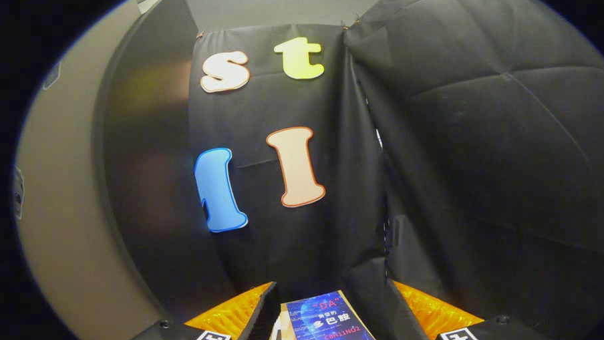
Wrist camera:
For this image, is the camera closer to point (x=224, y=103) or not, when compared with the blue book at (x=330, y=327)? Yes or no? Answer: no
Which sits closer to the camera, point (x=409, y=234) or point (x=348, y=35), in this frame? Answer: point (x=409, y=234)
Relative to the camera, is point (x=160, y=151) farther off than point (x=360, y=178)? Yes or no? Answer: no
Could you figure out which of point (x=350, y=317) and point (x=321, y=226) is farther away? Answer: point (x=321, y=226)
